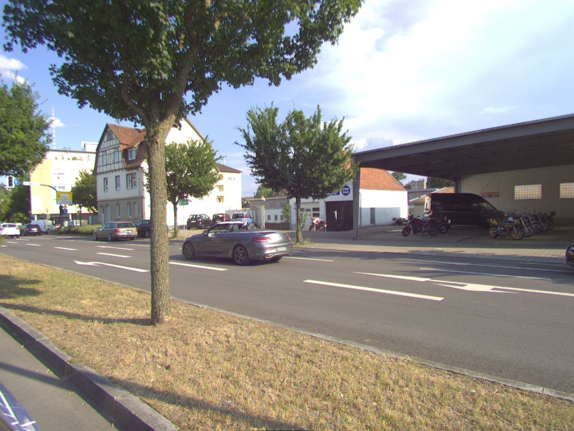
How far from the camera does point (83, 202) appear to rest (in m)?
49.1

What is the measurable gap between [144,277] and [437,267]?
8.15m

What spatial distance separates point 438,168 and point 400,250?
492 inches

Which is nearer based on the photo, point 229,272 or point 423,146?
point 229,272

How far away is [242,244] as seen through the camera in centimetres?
1117

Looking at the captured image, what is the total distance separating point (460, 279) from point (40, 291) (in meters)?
8.93

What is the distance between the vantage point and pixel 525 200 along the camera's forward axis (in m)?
31.8

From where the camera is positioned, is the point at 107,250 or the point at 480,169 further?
the point at 480,169

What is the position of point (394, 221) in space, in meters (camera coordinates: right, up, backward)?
(10.71, -0.57, -35.88)

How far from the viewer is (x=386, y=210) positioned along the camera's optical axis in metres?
36.1

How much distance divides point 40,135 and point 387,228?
25.0m

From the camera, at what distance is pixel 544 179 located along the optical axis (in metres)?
30.8

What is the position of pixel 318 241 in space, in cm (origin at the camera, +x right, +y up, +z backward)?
(181, -147, -2100)

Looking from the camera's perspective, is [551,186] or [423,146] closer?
[423,146]

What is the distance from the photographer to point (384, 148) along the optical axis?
1917cm

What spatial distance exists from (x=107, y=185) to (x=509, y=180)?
4144 centimetres

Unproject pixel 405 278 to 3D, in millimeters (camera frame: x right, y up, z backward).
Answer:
(2820, -1447, -8568)

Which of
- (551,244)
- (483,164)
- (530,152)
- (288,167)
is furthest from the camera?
(483,164)

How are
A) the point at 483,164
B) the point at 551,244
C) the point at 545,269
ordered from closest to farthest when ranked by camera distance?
1. the point at 545,269
2. the point at 551,244
3. the point at 483,164

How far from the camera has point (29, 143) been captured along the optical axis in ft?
37.2

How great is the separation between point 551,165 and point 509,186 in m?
5.27

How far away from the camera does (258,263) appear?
10.8 meters

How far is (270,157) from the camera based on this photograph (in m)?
19.0
